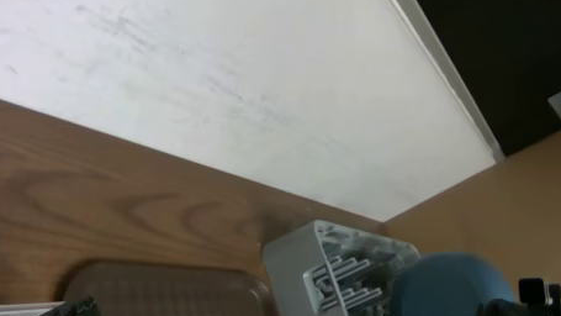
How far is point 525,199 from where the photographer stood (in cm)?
98.7

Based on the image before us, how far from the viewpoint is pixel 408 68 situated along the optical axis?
60.0cm

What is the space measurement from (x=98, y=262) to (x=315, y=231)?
30.3 cm

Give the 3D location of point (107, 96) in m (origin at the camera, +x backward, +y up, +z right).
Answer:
(-0.462, 0.069, -0.196)

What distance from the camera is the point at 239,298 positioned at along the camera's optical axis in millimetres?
533

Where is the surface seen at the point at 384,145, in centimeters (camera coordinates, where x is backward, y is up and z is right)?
(-77.8, 2.5, 20.2)

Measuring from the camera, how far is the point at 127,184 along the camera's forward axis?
49.1 cm

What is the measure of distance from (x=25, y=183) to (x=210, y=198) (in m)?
0.261

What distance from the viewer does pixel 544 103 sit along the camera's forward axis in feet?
3.329

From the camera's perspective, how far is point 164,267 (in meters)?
0.461

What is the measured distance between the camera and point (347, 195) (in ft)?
3.082

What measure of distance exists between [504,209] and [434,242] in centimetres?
20.2

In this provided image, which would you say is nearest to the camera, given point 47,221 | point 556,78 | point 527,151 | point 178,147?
point 47,221

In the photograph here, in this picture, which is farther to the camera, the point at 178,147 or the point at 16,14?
the point at 178,147

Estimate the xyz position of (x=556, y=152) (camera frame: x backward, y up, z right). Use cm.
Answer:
(-97.1, 1.4, 68.4)

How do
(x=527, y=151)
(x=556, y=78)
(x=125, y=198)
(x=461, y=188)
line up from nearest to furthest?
1. (x=125, y=198)
2. (x=556, y=78)
3. (x=527, y=151)
4. (x=461, y=188)

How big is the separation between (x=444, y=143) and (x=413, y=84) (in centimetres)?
27.7

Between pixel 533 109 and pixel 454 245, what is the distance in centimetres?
40.9

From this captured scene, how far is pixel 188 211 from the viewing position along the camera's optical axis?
550 millimetres

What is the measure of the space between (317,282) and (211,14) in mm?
379

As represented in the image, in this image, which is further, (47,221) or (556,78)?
(556,78)

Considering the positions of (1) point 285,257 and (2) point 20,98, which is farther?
(1) point 285,257

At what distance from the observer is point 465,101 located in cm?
76.6
